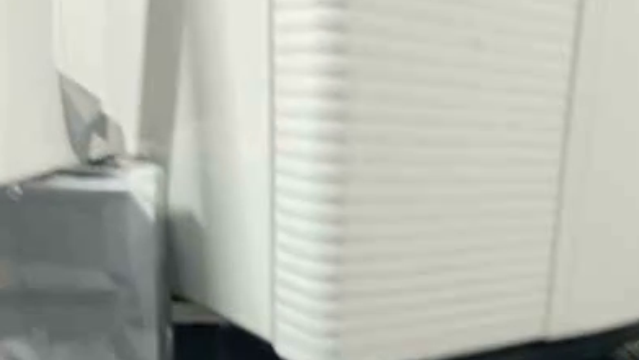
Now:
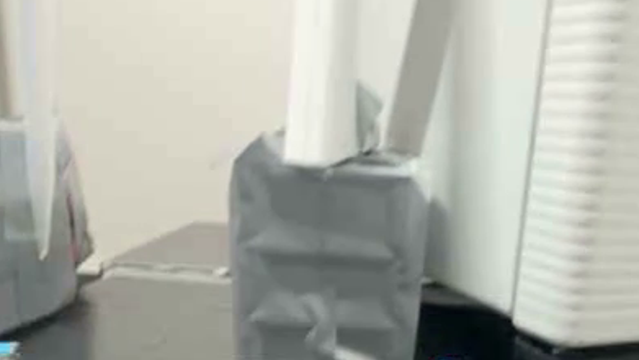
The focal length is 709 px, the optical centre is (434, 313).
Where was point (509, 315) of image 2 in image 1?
[271, 342]
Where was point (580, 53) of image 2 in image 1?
[308, 46]
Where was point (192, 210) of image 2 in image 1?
out of view
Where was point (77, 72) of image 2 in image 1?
out of view
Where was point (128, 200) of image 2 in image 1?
out of view
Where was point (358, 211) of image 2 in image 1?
[63, 236]
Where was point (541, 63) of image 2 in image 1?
[272, 55]
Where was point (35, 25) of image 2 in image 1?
out of view
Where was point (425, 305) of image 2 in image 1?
[212, 326]
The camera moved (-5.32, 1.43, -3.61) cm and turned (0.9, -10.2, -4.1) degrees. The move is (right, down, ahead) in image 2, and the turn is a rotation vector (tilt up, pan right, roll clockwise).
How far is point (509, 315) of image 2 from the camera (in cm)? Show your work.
Same point in image 1: (271, 342)
Lens distortion: small
Without the rotation = (271, 342) rotated by (-0.9, 10.2, 4.1) degrees = (398, 345)
Parallax in x = 398 − 509 = -111 px
Pixels from centre = 398 − 434 = -36 px
Depth = (focal length × move right − pixels from centre × move ahead) ÷ parallax = (709 × (-5.32) − (-36) × (-3.61)) ÷ (-111) = (-3771.88 − 129.96) ÷ (-111) = -3901.84 ÷ (-111) = 35.2 cm
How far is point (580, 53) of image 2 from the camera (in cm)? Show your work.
Same point in image 1: (308, 46)
Lens distortion: small
Without the rotation = (308, 46) rotated by (-0.9, 10.2, 4.1) degrees = (454, 58)
Parallax in x = 454 − 580 = -126 px
Pixels from centre = 454 − 434 = 20 px
Depth = (focal length × move right − pixels from centre × move ahead) ÷ parallax = (709 × (-5.32) − 20 × (-3.61)) ÷ (-126) = (-3771.88 − (-72.2)) ÷ (-126) = -3699.68 ÷ (-126) = 29.4 cm
